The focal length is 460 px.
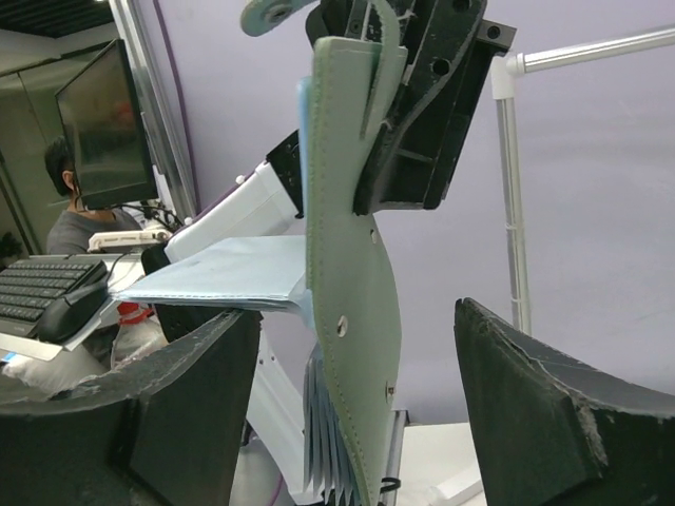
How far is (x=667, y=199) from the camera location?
0.62 m

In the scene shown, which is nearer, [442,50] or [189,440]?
[189,440]

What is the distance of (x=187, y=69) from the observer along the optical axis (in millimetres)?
727

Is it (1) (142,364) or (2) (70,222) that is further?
(2) (70,222)

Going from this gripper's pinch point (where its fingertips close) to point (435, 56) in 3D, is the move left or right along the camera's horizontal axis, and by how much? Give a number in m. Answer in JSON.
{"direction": "right", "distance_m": 0.036}

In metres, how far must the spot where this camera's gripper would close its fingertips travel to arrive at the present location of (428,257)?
0.60

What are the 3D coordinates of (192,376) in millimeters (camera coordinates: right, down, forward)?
(-29, 25, 92)

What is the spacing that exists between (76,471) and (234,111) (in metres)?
0.73

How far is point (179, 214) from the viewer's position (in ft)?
2.55

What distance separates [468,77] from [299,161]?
6.07 inches

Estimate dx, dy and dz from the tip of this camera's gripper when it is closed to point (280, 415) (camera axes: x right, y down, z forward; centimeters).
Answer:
(-6.7, 15.6, 33.8)

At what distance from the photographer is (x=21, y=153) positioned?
4.78 metres

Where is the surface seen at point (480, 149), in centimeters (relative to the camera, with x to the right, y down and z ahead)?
(21.2, -15.3, 66.2)

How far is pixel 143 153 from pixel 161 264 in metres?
0.23

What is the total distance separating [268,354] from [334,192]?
392 millimetres

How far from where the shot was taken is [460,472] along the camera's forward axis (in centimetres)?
64.0

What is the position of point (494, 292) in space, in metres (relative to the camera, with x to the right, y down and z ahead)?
(0.254, 0.064, 0.725)

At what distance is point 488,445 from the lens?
11.0 centimetres

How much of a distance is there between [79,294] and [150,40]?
399 millimetres

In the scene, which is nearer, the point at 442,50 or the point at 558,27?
the point at 442,50

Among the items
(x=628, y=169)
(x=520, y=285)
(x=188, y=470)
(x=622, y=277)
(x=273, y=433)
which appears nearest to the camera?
(x=188, y=470)

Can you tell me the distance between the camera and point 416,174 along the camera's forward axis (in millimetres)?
218

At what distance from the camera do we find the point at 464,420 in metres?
0.81

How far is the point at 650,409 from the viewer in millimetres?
58

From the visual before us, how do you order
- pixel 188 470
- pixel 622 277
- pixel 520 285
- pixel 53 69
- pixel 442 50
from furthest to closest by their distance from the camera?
pixel 53 69, pixel 622 277, pixel 520 285, pixel 442 50, pixel 188 470

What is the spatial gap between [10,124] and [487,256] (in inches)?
215.23

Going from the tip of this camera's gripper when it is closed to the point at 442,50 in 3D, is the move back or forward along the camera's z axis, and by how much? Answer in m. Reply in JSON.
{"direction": "forward", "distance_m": 0.044}
